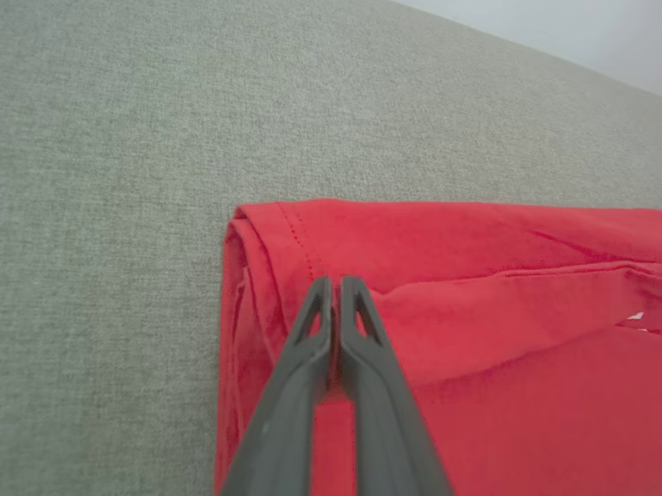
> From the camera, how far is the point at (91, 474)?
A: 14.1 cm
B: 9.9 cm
B
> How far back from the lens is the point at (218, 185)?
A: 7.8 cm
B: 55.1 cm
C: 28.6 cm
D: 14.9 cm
D
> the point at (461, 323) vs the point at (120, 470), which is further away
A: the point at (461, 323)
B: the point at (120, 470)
A
